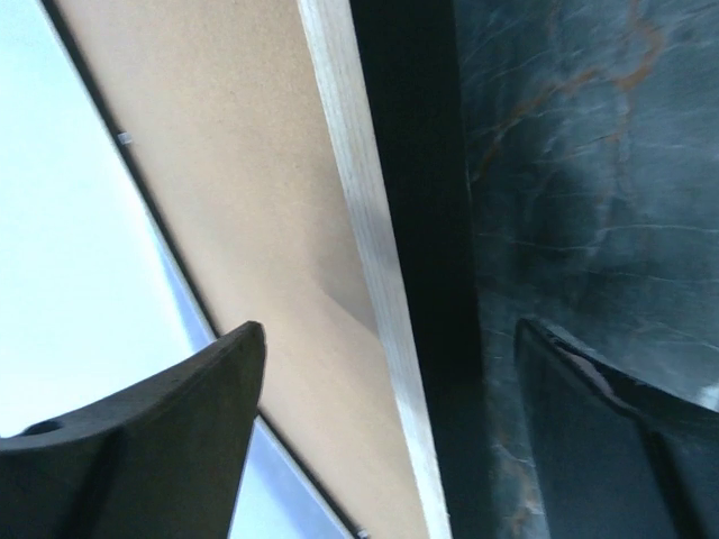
distance from camera to the point at (560, 118): 5 in
Euclidean the point at (570, 474)–the point at (49, 495): 4 in
the point at (663, 185) or the point at (475, 101) farther away: The point at (475, 101)
direct distance the point at (475, 101)–the point at (560, 118): 1 in
less depth (the point at (49, 495) vs the point at (640, 279)): The point at (49, 495)
camera range to the point at (1, 412): 30 in
the point at (570, 474) distance from lens: 4 in
Distance (the point at (640, 279), the point at (1, 412)): 35 in
